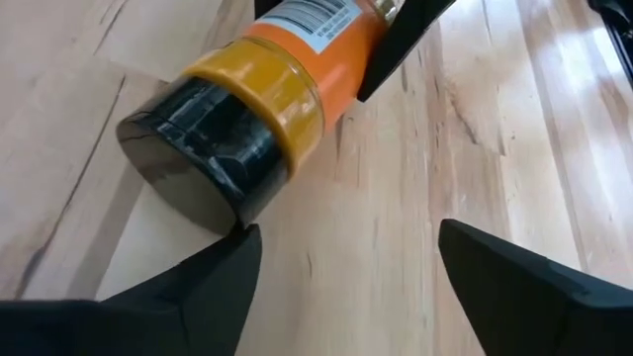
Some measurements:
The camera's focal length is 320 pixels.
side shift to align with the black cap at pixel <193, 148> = 40 mm to the left.
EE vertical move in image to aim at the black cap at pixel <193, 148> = Up.
